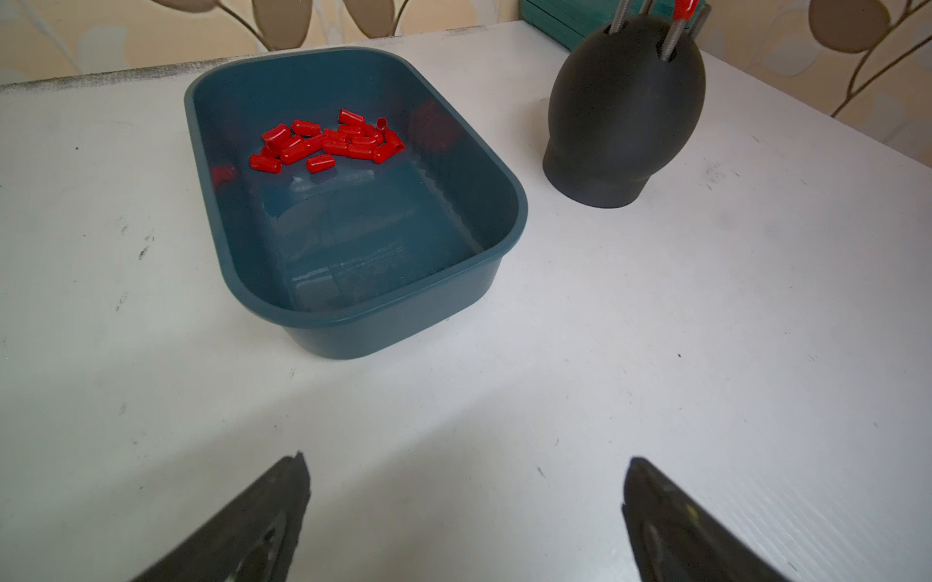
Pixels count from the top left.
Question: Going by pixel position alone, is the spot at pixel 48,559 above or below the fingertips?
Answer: below

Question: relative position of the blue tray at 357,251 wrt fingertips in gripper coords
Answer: 0.081 m left, 0.003 m up, 0.166 m forward

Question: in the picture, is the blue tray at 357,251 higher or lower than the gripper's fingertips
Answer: higher

